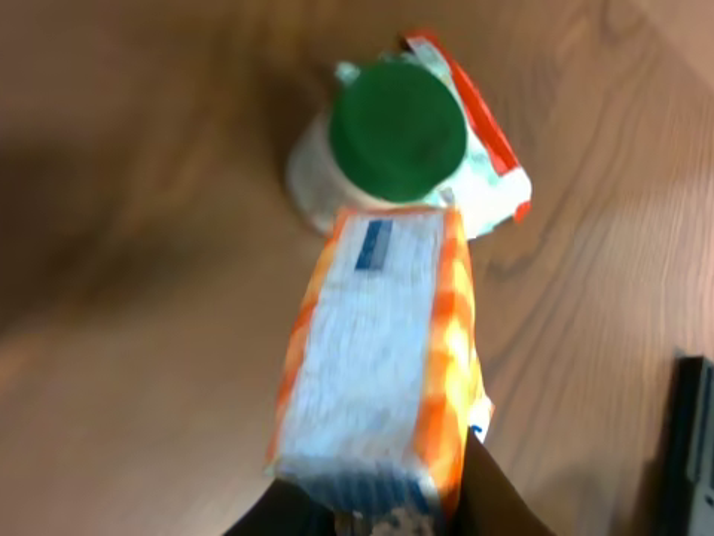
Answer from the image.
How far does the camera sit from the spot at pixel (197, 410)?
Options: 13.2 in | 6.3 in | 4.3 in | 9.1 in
9.1 in
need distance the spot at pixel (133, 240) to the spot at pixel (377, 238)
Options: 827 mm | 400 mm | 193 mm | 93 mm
193 mm
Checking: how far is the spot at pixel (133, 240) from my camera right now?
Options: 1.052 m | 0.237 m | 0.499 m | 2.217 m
0.237 m
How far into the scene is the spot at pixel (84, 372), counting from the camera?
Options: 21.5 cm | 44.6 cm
21.5 cm
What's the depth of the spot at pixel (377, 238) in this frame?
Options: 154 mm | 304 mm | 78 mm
78 mm
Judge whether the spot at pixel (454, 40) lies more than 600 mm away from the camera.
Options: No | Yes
No
